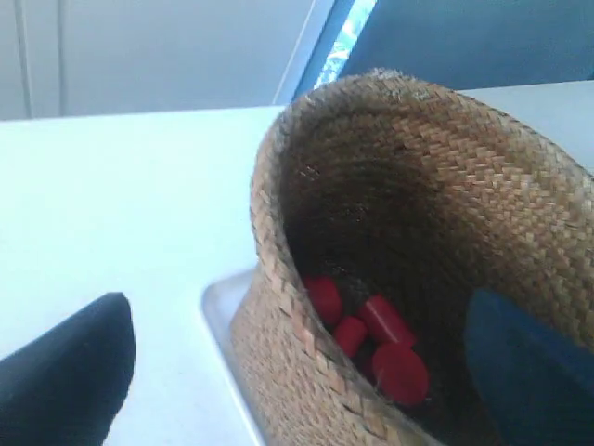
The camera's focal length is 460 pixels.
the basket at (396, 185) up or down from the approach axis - Down.
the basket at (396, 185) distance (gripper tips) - 12.0 in.
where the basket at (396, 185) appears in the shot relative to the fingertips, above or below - Above.
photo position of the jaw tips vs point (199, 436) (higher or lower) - Higher.
